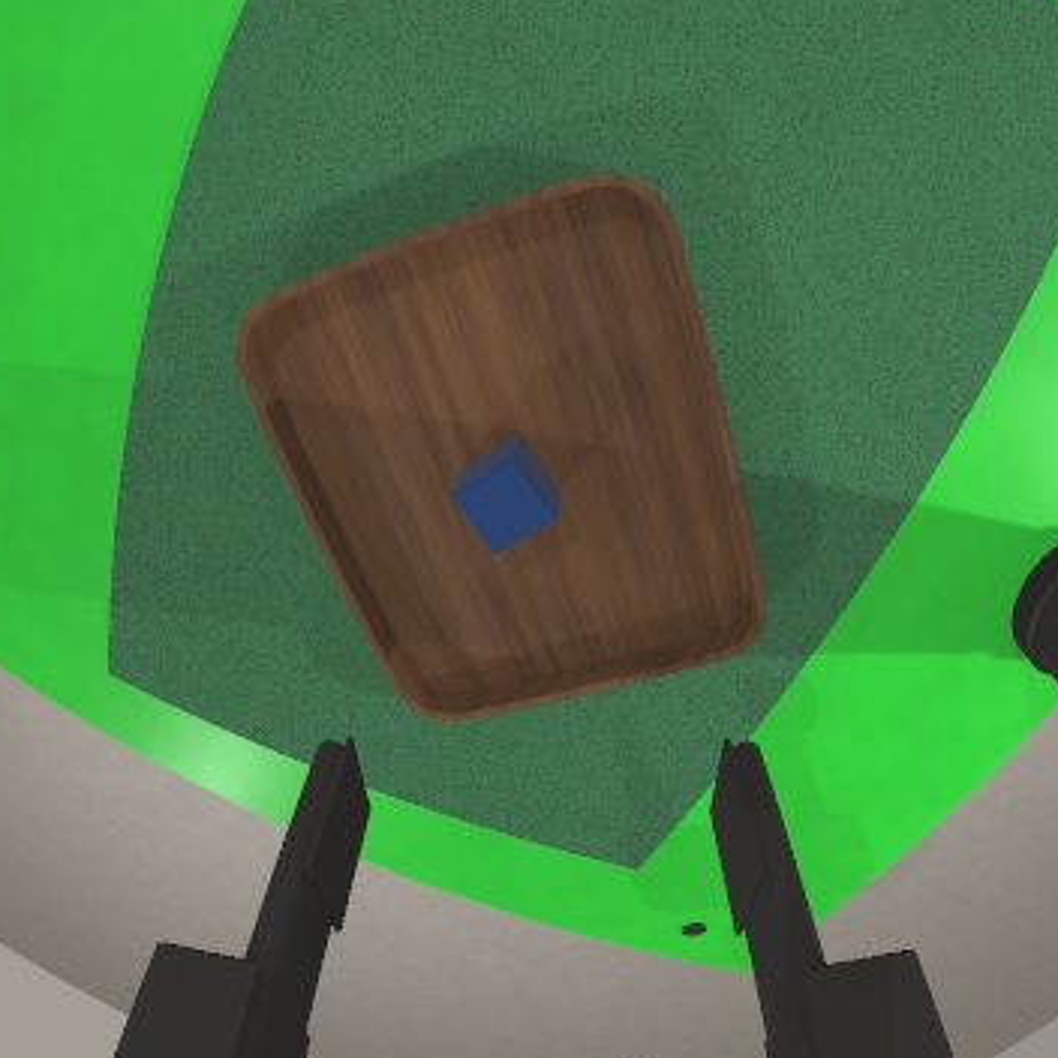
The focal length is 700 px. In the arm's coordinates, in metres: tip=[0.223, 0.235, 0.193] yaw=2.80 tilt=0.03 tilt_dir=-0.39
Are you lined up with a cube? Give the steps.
Cube: pixel (506, 494)
Spot straight below the gripper: (563, 429)
Gap right in the picture ≈ -0.023 m
Gap up in the picture ≈ -0.018 m
Picture right, in the arm's axes = (cos(yaw), sin(yaw)) = (cos(2.80), sin(2.80)) = (-0.942, 0.335)
Picture up, in the arm's axes = (-sin(yaw), cos(yaw)) = (-0.335, -0.942)
Move = gap right × picture right + gap up × picture up = -0.023 × (-0.942, 0.335) + (-0.018) × (-0.335, -0.942) = (0.028, 0.009) m
New position = tip + move = (0.223, 0.235) + (0.028, 0.009) = (0.251, 0.244) m
Distance to move = √(0.028² + 0.009²) = 0.029 m
Lined up (within 0.02 m)? 0.029 ≥ 0.02, so no
